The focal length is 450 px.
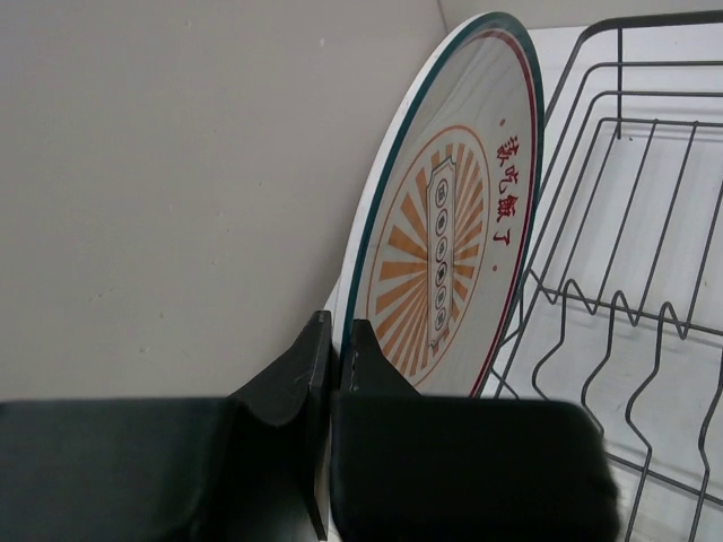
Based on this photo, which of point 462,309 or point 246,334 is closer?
point 462,309

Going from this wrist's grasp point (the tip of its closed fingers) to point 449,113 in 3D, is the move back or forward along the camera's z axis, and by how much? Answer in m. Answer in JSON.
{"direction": "forward", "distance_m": 0.019}

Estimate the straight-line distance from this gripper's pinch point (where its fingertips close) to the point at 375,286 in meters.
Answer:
0.019

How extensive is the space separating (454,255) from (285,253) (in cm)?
26.4

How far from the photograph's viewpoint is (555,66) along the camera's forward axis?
506 millimetres

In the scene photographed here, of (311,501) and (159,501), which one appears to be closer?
(159,501)

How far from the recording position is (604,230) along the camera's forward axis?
1.298 ft

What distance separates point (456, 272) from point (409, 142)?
8.6 centimetres

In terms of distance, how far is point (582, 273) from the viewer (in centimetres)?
38.7

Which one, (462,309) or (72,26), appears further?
(72,26)

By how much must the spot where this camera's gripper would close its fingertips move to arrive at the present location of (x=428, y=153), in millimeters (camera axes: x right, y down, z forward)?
(31, -63, 18)

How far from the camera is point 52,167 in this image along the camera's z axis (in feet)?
0.871

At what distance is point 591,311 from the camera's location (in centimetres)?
36.8

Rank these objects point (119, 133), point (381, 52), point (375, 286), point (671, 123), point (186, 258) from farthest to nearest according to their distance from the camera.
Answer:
point (381, 52) > point (671, 123) > point (186, 258) > point (119, 133) > point (375, 286)

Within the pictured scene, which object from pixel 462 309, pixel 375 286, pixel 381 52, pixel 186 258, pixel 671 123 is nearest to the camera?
pixel 375 286

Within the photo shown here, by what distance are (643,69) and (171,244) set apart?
49.3cm

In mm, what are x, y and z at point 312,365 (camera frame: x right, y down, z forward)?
(-11, 20, 98)

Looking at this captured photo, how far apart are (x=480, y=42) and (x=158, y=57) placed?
24.1 cm

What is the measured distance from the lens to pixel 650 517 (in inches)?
11.52

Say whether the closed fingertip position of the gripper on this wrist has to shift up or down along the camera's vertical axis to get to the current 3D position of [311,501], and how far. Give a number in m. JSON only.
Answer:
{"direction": "down", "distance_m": 0.022}

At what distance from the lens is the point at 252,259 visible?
41.3 cm

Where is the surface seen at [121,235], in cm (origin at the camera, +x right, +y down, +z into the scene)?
(-16.8, -2.8, 30.9)

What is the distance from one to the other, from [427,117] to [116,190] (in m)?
0.237

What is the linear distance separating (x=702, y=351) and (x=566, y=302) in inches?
3.92

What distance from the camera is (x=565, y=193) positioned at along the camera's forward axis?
427 millimetres

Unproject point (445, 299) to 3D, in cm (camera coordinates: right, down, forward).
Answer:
(4.1, 1.2, 21.7)

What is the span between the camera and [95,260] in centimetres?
29.8
